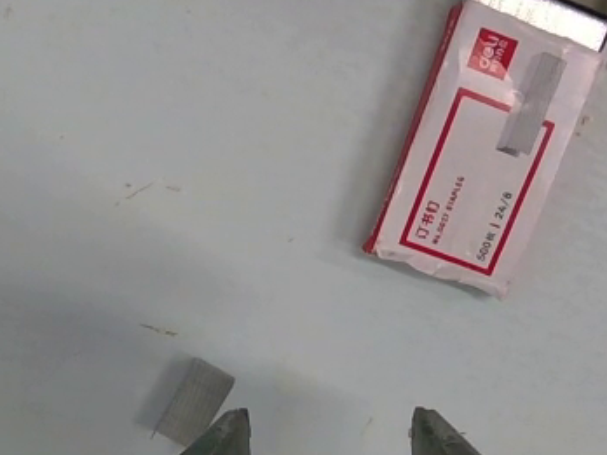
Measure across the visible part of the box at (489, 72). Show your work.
Physical size ≈ 3.8 cm
Edges: (438, 52), (582, 110)
Size in pixels = √((582 − 438)² + (110 − 52)²) = 155 px
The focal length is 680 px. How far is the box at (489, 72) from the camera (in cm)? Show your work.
Distance = focal length × physical size ÷ size in pixels = 680 × 3.8 ÷ 155 = 16.7 cm
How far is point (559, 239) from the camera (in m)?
0.187
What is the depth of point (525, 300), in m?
0.191
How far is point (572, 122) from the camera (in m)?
0.168
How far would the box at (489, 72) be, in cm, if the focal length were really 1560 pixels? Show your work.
Distance = focal length × physical size ÷ size in pixels = 1560 × 3.8 ÷ 155 = 38.2 cm
